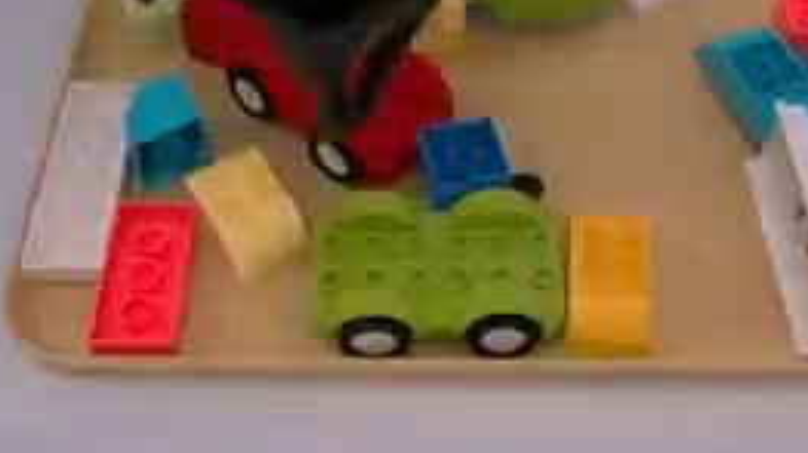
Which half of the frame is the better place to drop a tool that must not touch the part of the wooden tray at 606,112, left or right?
left
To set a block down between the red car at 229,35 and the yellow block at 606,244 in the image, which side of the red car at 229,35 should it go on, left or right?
right
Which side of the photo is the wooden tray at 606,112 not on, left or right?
left
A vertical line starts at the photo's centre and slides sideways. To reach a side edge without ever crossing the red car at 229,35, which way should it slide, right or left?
right
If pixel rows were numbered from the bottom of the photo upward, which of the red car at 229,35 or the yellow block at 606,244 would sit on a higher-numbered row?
the red car
